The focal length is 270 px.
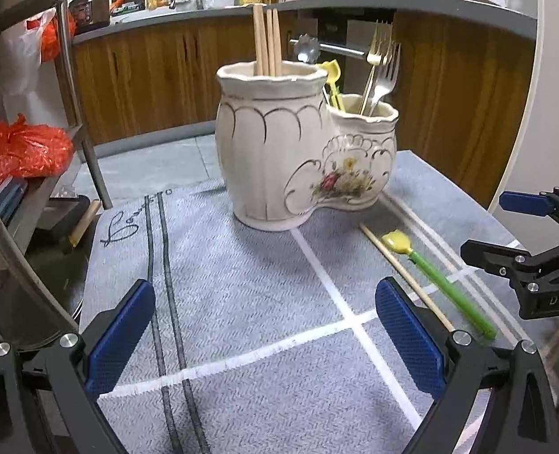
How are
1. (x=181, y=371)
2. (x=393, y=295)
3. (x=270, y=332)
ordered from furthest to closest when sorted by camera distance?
(x=270, y=332) > (x=181, y=371) > (x=393, y=295)

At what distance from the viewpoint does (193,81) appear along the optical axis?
53.72 inches

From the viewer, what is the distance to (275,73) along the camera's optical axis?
8.31 inches

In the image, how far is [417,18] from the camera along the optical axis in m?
0.444

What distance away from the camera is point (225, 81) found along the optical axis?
0.549 ft

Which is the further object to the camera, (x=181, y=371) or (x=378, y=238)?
(x=378, y=238)

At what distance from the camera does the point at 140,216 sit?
0.813ft

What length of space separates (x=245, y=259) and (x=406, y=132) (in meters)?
0.614

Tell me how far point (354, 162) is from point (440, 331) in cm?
17.5

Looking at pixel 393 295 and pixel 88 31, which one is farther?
pixel 88 31

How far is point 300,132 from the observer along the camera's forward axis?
0.595 feet

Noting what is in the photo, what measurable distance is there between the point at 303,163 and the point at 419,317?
14.0 centimetres

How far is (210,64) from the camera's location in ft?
4.387

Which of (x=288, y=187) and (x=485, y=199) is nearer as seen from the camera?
(x=288, y=187)

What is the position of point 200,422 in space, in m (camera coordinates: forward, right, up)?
(0.121, -0.042, -0.111)

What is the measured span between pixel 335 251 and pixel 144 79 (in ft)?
5.022

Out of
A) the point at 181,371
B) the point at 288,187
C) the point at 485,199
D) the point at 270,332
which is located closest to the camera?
the point at 181,371

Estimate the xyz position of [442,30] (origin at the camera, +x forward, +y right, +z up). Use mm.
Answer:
(401, 368, 413)

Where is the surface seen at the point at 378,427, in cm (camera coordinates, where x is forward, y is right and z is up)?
(12.1, 5.9, -11.8)

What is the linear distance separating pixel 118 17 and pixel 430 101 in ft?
6.656

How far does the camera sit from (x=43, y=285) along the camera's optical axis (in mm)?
325

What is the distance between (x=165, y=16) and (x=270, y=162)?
1.487 m

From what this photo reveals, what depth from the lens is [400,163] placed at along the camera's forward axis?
0.350 meters
